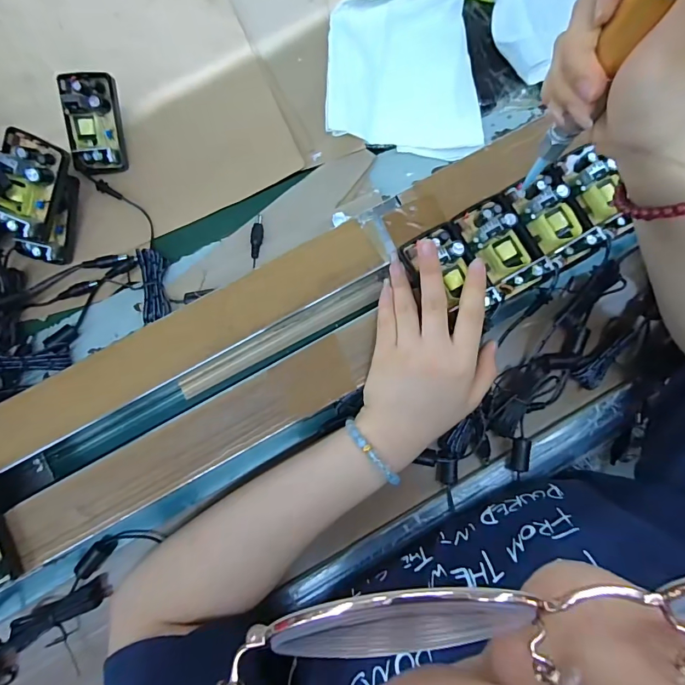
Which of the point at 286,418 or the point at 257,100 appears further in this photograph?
the point at 257,100

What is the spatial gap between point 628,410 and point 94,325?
0.486m

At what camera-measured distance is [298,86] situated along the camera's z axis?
1.302 ft

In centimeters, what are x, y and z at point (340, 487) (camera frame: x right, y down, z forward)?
(-0.3, 10.8, 30.9)

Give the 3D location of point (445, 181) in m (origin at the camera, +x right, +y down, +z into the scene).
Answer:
(0.088, -0.139, 0.354)

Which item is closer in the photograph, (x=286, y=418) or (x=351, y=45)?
(x=286, y=418)

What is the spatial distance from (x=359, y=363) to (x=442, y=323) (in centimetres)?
7.1

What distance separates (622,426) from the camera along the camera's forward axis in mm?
371

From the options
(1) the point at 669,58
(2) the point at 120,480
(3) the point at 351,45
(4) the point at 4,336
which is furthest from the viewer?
(3) the point at 351,45

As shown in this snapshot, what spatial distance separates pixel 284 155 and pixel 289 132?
0.023m

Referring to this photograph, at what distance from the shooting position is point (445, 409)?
31.4 cm

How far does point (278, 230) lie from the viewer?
379 millimetres

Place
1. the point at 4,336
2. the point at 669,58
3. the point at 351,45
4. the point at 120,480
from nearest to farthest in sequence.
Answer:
1. the point at 669,58
2. the point at 120,480
3. the point at 4,336
4. the point at 351,45

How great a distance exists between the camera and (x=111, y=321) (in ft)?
1.266

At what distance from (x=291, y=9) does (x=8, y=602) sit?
0.622 meters

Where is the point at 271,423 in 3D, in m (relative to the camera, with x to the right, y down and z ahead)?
(-0.057, 0.063, 0.322)

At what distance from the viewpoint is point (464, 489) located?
1.178ft

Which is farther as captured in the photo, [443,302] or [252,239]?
[252,239]

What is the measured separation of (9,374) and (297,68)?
392mm

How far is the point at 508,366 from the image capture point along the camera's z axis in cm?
39.9

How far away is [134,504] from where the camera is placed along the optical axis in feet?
1.013

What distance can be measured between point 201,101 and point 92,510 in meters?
0.380

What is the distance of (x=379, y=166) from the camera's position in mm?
398
